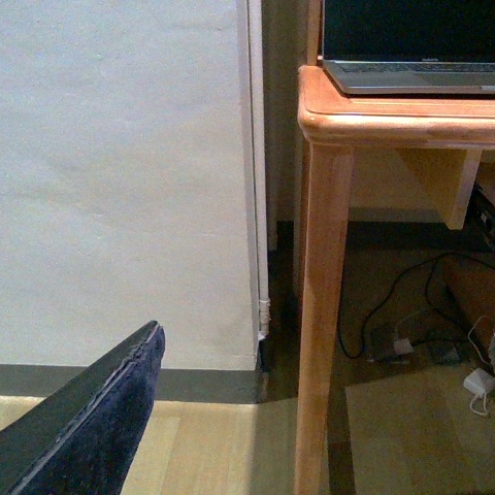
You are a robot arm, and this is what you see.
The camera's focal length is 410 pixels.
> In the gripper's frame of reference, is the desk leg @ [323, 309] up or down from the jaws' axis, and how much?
207 millimeters down.
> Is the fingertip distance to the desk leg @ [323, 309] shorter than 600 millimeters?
Yes.
